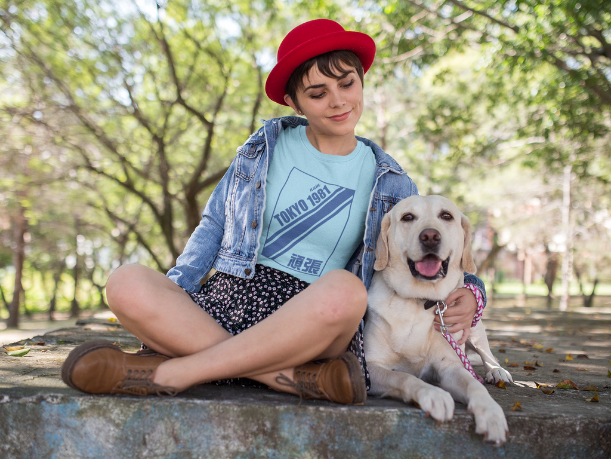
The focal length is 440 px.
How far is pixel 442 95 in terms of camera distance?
1658 cm

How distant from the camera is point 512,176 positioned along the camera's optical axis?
1838cm

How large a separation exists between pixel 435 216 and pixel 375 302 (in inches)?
24.7

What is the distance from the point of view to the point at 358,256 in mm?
2850

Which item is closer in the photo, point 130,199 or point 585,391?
point 585,391

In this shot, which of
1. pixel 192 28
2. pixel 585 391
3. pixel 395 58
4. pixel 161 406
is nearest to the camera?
pixel 161 406

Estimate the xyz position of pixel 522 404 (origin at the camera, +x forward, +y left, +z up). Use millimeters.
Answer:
(2105, -1039, -837)

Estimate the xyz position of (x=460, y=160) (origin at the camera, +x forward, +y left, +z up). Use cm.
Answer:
(1244, -439, 195)

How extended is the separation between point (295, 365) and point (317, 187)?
1100 millimetres

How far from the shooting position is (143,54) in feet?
35.7

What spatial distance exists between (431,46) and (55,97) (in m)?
8.51

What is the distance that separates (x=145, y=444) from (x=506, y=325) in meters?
8.33

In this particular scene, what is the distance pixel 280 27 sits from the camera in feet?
39.5

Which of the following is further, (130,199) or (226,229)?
(130,199)

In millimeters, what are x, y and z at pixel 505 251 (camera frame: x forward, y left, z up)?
(37312, -16900, -1844)

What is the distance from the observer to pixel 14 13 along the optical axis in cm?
887

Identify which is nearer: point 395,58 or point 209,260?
point 209,260

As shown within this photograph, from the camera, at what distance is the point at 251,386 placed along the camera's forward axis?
2221mm

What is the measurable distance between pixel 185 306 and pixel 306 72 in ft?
5.00

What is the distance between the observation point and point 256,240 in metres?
2.53

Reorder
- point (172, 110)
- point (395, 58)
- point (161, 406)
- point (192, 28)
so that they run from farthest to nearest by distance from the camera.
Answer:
1. point (172, 110)
2. point (192, 28)
3. point (395, 58)
4. point (161, 406)

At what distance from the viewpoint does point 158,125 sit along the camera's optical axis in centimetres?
1279

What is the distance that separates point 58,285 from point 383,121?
1639 cm
